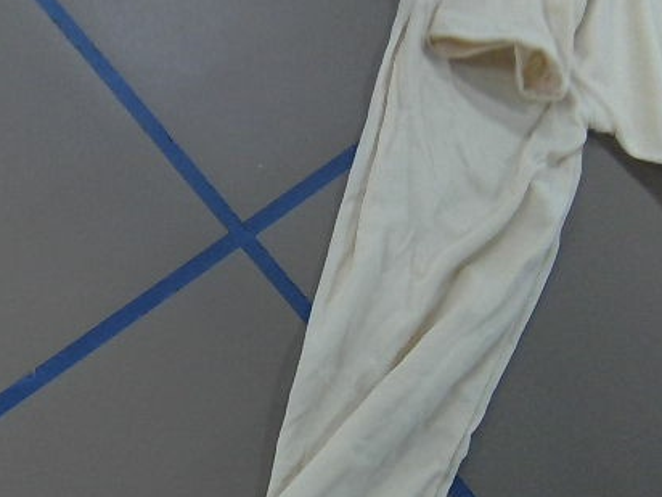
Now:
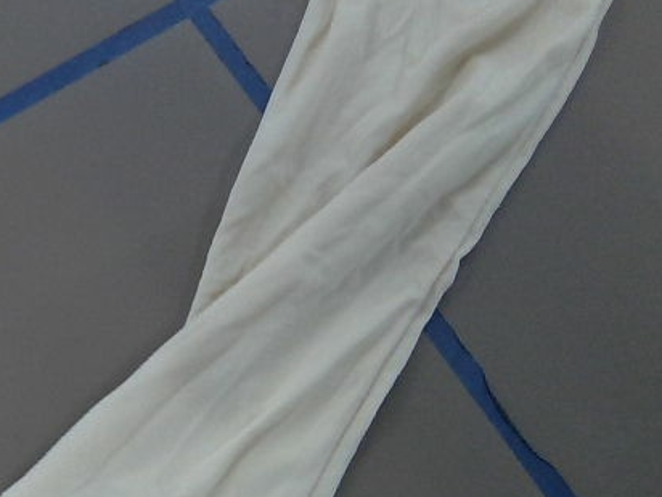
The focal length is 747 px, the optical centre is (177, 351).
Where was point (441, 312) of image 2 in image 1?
[459, 477]
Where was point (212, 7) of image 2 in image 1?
[258, 236]
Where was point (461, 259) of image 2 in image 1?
[472, 434]
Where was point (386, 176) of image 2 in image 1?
[409, 374]
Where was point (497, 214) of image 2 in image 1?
[495, 393]
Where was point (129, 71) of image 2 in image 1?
[199, 295]
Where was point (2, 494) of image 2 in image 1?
out of view
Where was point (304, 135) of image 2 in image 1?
[342, 342]
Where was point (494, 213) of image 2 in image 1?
[493, 393]
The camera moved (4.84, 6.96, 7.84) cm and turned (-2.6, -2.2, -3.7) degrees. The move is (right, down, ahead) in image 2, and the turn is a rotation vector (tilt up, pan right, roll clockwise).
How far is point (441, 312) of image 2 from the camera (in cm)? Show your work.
Match in image 1: (459, 477)
Lens distortion: small
With the camera's turn undone = (459, 477) rotated by (2.6, 2.2, 3.7) degrees = (482, 463)
Disparity in y = 463 - 312 = 151 px
Pixels from centre = 463 - 351 = 112 px
Depth = (focal length * move down - pixels from centre * move ahead) / disparity = (747 * 6.96 - 112 * 7.84) / 151 = (5199.12 - 878.08) / 151 = 4321.04 / 151 = 28.6 cm
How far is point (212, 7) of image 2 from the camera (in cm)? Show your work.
Match in image 1: (258, 236)
Lens distortion: small
With the camera's turn undone = (258, 236) rotated by (2.6, 2.2, 3.7) degrees = (296, 207)
Disparity in y = 207 - 7 = 200 px
Pixels from centre = 207 - 351 = -144 px
Depth = (focal length * move down - pixels from centre * move ahead) / disparity = (747 * 6.96 - (-144) * 7.84) / 200 = (5199.12 - (-1128.96)) / 200 = 6328.08 / 200 = 31.6 cm
